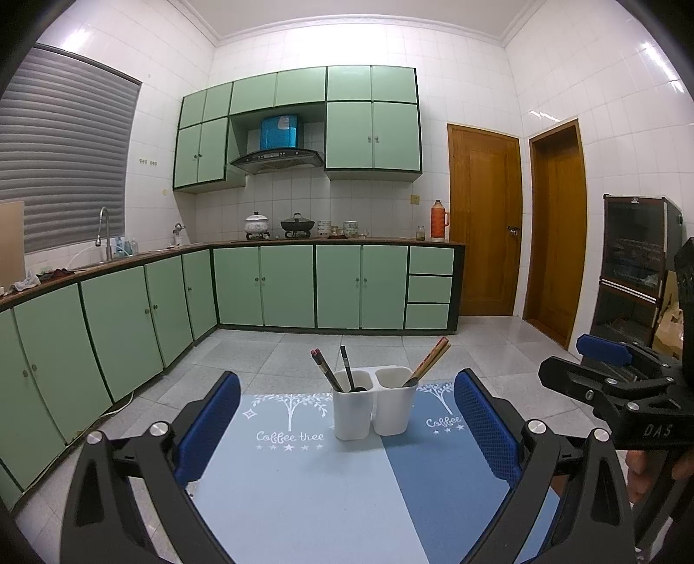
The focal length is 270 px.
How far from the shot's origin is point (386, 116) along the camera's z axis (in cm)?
182.2

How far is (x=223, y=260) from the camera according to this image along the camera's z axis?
212.8 centimetres

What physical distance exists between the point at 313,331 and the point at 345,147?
61.64 inches

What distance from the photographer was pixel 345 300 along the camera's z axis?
7.062ft

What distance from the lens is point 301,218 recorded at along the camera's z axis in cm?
222.0

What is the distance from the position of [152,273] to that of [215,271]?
0.83 meters

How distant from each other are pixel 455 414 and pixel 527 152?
2984mm

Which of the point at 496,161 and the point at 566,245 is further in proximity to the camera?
the point at 496,161

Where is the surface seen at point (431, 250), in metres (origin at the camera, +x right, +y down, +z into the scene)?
(0.659, -0.346, 2.000)

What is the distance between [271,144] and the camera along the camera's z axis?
207.1cm

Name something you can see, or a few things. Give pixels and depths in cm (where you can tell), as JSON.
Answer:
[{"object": "black-handled utensil", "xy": [347, 367]}, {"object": "white plastic two-cup utensil holder", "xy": [372, 408], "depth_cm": 45.2}, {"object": "blue two-tone mat", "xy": [303, 498], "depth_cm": 31.5}]

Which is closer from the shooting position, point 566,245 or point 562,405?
point 562,405

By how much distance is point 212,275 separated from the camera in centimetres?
216.1

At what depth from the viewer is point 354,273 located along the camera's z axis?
2.09 meters

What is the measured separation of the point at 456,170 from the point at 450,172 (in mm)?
77

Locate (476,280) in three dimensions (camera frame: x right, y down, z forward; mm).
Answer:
(1362, -154, 2585)

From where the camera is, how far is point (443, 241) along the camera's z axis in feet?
6.77

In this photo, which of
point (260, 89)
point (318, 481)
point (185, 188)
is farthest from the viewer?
point (185, 188)
